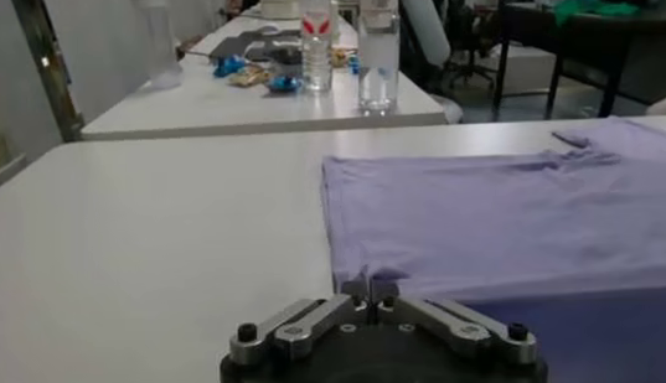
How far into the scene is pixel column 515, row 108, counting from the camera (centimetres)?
Seen from the camera, pixel column 515, row 108 lies at a depth of 323.2 centimetres.
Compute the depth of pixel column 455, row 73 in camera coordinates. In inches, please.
From the viewpoint of this photo, pixel column 455, row 73 is 154.3 inches away.
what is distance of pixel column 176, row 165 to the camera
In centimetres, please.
The estimated depth of pixel column 176, row 165 from the camera is 52.8 centimetres.
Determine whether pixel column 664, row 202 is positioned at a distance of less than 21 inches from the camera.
yep
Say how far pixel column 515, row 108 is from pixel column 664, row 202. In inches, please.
The vector from pixel column 515, row 108 to pixel column 664, row 202 has a length of 123.1 inches.
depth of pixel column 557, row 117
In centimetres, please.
Seen from the camera, pixel column 557, row 117 lies at a depth of 303.0 centimetres.
